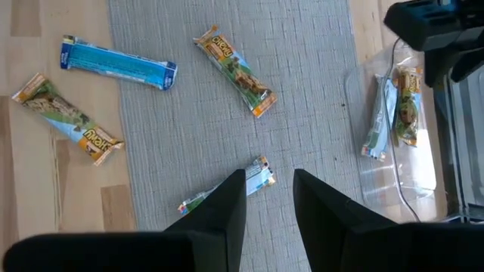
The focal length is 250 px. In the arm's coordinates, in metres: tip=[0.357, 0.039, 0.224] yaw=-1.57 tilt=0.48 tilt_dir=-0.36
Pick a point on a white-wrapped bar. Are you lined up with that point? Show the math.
White-wrapped bar: at (259, 177)
Spot straight below the gripper: (222, 165)
Error right in the image ≈ 0.049 m
Error up in the image ≈ -0.017 m
Image right, in the arm's axes = (cos(yaw), sin(yaw)) = (cos(-1.57), sin(-1.57)) = (0.001, -1.000)
Image up, in the arm's axes = (-sin(yaw), cos(yaw)) = (1.000, 0.001)
Move = error right × image right + error up × image up = 0.049 × (0.001, -1.000) + (-0.017) × (1.000, 0.001) = (-0.017, -0.049) m
Goal = tip + move = (0.357, 0.039) + (-0.017, -0.049) = (0.340, -0.010) m
Distance to move = √((-0.017)² + (-0.049)²) = 0.052 m
Lined up (within 0.02 m)? 0.052 ≥ 0.02, so no
